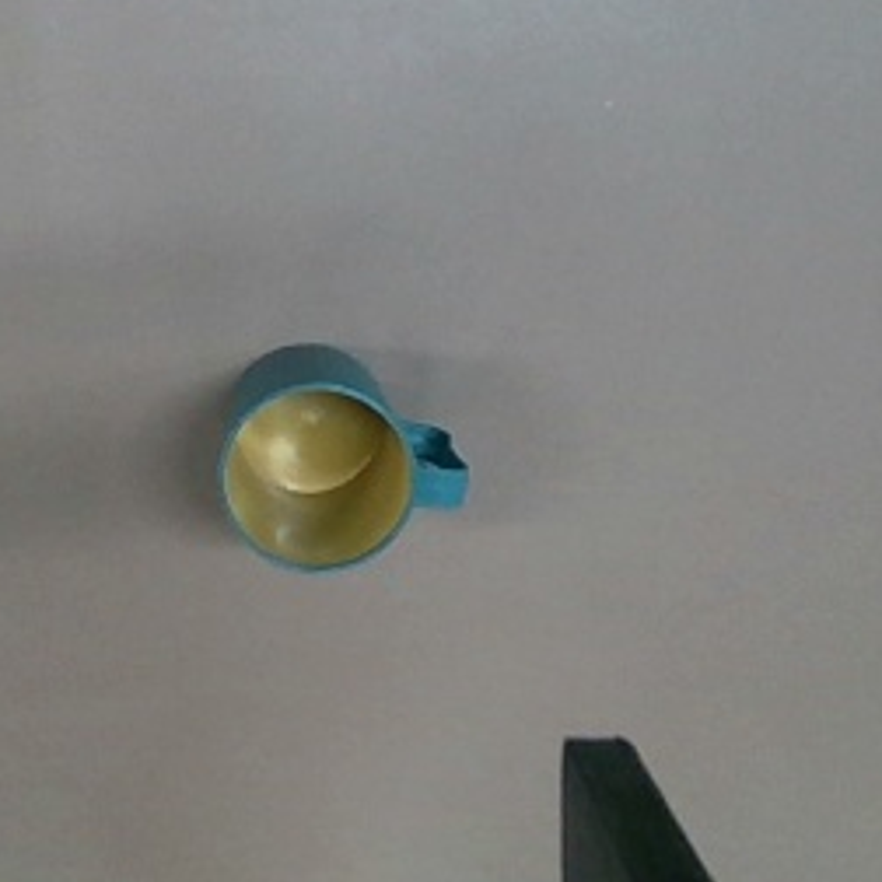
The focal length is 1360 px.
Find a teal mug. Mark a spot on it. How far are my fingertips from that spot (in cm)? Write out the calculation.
Where the fingertips would meet: at (164, 768), depth ≈ 16.4 cm
Teal mug: at (327, 470), depth ≈ 65.0 cm
Ahead = object depth − fingertip depth = 65.0 − 16.4 = 48.6 cm
Right of the fingertips ≈ 4.6 cm
Down from the fingertips ≈ 3.4 cm
Distance = √(ahead² + right² + down²) = √(48.6² + 4.6² + 3.4²) = 48.9 cm
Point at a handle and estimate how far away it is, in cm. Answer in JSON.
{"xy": [442, 477], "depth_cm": 58.2}
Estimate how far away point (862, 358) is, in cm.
64.5
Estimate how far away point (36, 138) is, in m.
0.637
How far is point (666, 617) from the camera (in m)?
0.667
